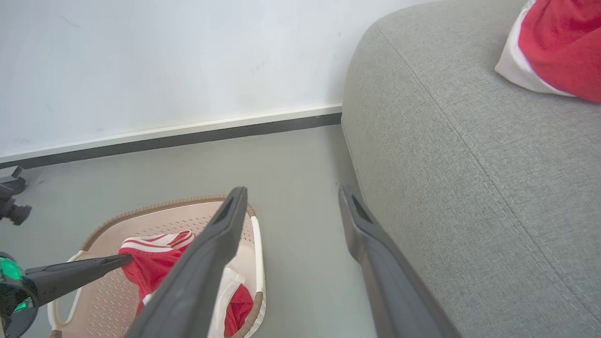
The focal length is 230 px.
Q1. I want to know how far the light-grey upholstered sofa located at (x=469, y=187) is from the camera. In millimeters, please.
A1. 190 mm

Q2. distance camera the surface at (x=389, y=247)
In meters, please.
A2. 0.078 m

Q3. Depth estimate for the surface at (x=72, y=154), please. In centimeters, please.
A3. 67.6 cm

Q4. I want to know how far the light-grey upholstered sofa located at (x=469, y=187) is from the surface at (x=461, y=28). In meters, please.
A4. 0.225 m

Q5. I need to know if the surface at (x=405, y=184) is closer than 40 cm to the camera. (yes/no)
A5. yes

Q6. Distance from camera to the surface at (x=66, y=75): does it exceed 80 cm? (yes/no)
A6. no

